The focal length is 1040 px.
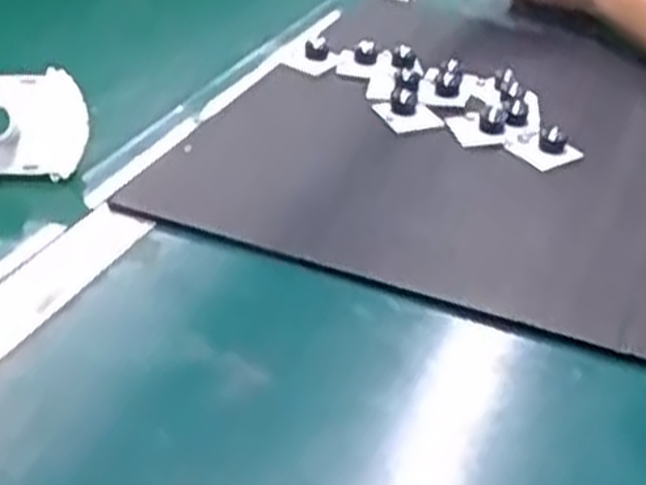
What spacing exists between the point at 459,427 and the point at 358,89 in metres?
0.374

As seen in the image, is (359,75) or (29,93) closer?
(29,93)

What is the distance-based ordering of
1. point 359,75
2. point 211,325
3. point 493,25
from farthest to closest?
point 493,25 > point 359,75 > point 211,325

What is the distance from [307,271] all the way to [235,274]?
0.043 metres

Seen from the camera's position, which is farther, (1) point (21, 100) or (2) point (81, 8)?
(2) point (81, 8)

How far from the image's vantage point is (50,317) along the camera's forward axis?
571 millimetres

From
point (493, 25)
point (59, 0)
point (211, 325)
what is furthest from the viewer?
point (59, 0)

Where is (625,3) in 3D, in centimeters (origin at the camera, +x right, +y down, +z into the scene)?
(28.6, -22.7, 96.2)

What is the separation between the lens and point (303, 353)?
0.564 meters

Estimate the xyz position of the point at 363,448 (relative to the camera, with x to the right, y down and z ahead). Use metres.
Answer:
(0.020, 0.103, 0.517)

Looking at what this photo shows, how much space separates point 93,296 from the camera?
0.589 metres

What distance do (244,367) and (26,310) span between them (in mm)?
137

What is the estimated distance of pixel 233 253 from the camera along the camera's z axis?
0.639 meters

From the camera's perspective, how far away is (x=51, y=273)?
0.629 metres

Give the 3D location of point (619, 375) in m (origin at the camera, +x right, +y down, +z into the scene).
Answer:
(0.166, 0.075, 0.569)

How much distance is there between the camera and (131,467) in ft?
1.631

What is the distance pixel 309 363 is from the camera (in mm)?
560

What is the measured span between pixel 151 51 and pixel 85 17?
0.478ft

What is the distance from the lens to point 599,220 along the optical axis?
730 mm

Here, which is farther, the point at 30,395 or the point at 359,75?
the point at 359,75

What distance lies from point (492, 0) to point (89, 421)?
648 mm

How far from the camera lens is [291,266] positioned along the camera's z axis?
2.063 ft

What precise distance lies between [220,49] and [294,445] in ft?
4.966
